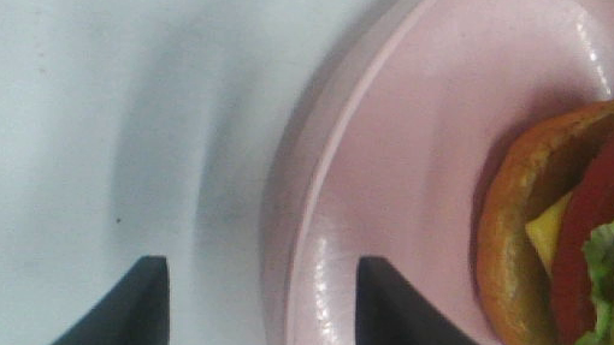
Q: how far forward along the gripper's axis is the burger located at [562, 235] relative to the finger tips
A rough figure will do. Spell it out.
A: two inches
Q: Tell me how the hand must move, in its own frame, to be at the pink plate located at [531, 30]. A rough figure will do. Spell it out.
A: four inches right, one inch up and four inches forward
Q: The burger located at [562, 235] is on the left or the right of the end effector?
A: right
